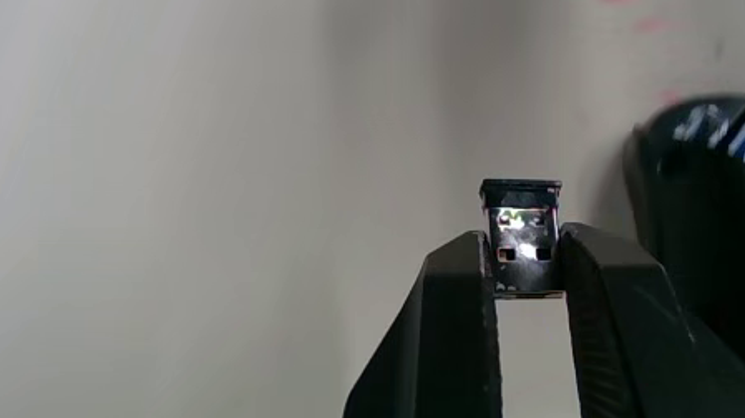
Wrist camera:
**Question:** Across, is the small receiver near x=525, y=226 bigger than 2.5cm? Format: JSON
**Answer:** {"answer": false}

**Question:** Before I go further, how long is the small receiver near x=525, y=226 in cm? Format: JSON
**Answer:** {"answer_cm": 1.8}

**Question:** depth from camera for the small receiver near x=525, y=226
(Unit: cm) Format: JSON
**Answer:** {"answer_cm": 10.2}

